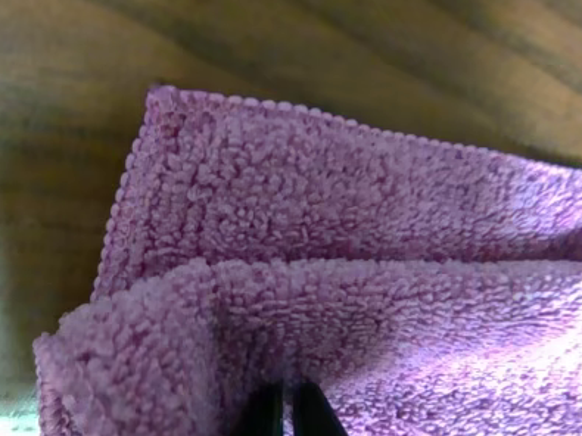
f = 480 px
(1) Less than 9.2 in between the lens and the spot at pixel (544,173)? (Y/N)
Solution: Y
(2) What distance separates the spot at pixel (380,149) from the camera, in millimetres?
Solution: Approx. 93 mm
